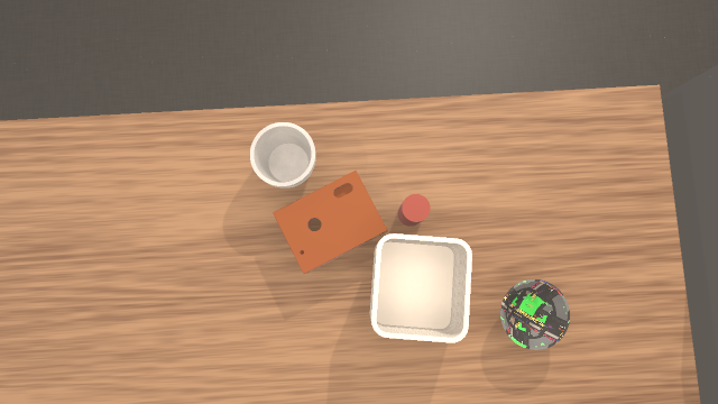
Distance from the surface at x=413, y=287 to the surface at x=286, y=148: 248 mm
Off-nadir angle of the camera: 7°
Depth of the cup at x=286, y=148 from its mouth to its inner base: 55 mm
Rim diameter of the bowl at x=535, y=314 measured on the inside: 79 mm
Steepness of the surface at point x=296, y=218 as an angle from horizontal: 0°
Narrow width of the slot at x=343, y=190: 13 mm
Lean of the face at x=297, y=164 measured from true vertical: 90°
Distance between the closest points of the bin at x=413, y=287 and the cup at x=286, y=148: 119 mm
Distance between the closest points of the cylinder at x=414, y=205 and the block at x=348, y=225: 23 mm
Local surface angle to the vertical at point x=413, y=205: 90°
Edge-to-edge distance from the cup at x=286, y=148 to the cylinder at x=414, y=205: 118 mm
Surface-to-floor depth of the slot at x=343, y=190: 8 mm
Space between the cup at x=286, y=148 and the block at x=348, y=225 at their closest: 17 mm
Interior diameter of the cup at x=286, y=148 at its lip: 71 mm
